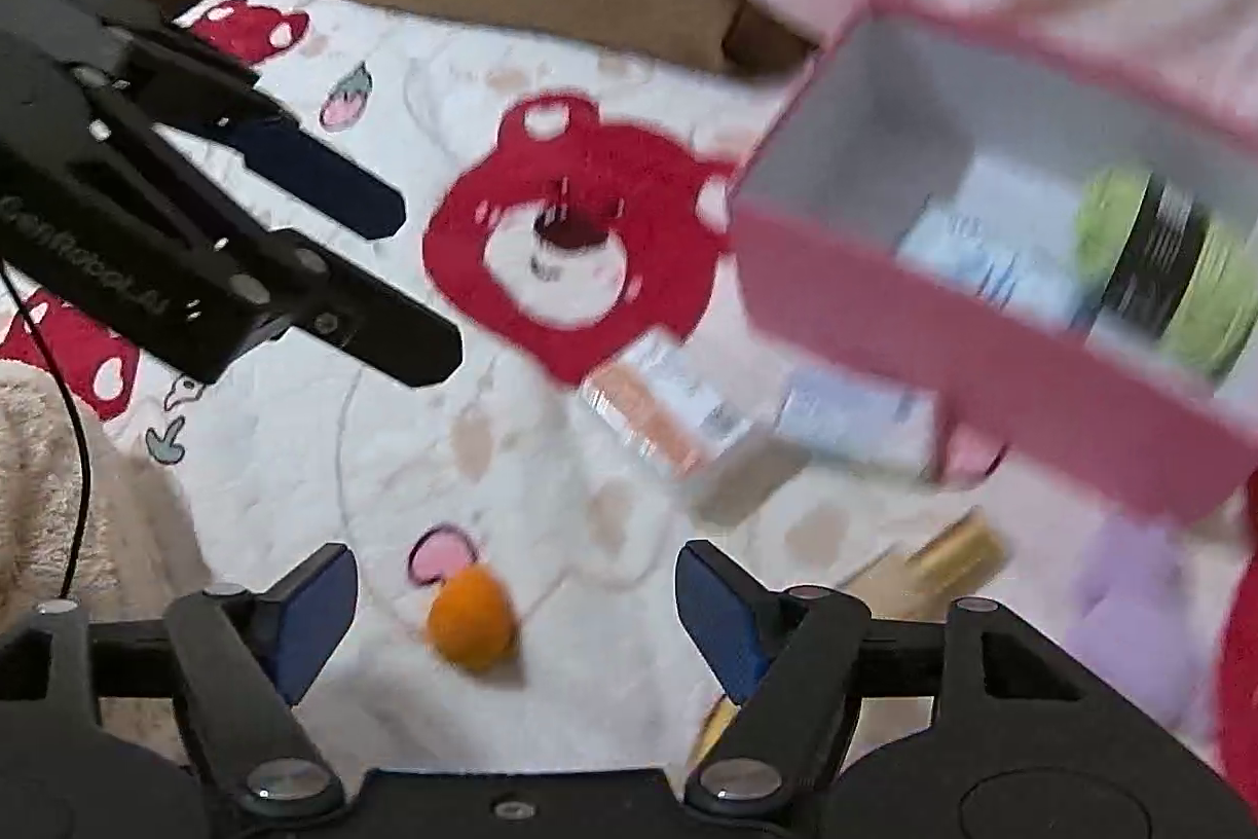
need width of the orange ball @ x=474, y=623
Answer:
4.0 centimetres
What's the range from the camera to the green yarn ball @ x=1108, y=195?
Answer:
28.2 centimetres
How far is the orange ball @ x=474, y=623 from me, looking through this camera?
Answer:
31.8 centimetres
